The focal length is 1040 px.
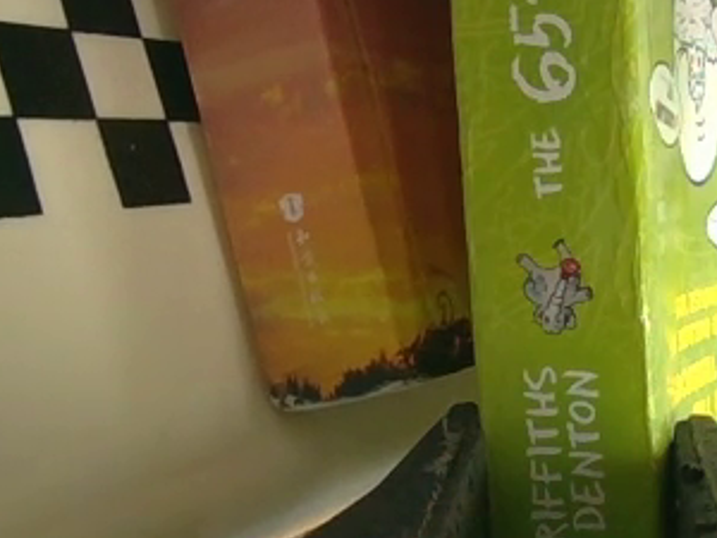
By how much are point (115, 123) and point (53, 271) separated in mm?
24

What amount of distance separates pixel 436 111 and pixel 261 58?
2.7 centimetres

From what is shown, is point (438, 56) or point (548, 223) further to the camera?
point (438, 56)

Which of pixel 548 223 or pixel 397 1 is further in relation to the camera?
pixel 397 1

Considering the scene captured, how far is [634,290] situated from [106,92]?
0.250ft

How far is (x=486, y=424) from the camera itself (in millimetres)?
124

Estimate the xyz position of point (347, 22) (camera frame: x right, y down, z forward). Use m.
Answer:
(-0.001, -0.034, 0.150)

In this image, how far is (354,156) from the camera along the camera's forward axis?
0.479ft

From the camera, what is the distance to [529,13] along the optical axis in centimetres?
11.9

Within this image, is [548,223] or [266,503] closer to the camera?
[548,223]

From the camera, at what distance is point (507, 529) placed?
123 mm

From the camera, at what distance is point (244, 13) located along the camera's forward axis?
0.153 m

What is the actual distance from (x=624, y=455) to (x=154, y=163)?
0.076 m

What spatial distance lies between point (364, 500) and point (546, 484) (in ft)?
0.082

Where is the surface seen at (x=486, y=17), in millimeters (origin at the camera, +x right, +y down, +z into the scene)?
(15, -29, 121)

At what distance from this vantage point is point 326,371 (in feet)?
0.497

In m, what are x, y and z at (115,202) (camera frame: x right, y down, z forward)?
(-0.030, -0.008, 0.144)

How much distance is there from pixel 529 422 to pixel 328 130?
0.051m

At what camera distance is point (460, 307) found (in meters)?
0.156

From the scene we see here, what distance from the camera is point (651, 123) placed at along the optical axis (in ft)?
0.393

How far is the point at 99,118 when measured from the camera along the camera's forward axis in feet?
0.480
